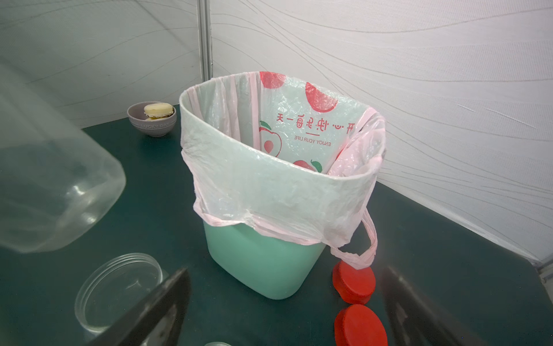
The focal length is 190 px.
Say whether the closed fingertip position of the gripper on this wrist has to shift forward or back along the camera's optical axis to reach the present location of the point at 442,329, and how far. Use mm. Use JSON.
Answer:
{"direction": "back", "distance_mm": 35}

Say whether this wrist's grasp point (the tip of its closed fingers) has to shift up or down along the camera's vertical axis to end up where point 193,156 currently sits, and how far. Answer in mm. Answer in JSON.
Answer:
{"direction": "up", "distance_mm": 61}

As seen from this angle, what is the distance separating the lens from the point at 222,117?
262mm

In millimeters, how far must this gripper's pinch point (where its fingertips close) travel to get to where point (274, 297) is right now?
256

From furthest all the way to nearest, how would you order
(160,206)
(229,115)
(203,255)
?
(160,206), (203,255), (229,115)

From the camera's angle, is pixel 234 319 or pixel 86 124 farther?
pixel 86 124

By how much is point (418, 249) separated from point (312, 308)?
301 millimetres

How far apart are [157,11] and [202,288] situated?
77.2 centimetres

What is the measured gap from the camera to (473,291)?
1.300ft

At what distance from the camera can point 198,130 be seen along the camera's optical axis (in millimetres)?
167

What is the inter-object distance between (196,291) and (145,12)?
752mm

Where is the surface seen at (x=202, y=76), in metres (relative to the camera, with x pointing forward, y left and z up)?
(0.854, 0.359, 0.376)

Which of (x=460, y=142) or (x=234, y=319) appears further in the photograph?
(x=460, y=142)

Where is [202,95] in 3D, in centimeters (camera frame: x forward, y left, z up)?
(23.0, 9.6, 8.0)

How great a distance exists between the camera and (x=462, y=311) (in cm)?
36.2

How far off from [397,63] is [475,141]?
0.848 feet

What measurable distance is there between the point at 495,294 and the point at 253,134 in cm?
58.0

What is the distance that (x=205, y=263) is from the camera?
338 mm

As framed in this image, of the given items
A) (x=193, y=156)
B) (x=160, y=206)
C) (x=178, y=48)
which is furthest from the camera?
(x=178, y=48)

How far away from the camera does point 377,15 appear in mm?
464

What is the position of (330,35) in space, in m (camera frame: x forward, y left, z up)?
(0.538, -0.131, 0.342)

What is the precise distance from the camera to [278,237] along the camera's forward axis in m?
0.180

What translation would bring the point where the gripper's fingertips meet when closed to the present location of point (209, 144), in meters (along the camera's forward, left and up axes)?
(0.070, 0.063, 0.070)

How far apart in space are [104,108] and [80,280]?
53.0 centimetres

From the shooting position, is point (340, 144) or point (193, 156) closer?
point (193, 156)

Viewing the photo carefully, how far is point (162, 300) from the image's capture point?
0.075m

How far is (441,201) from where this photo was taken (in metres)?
0.559
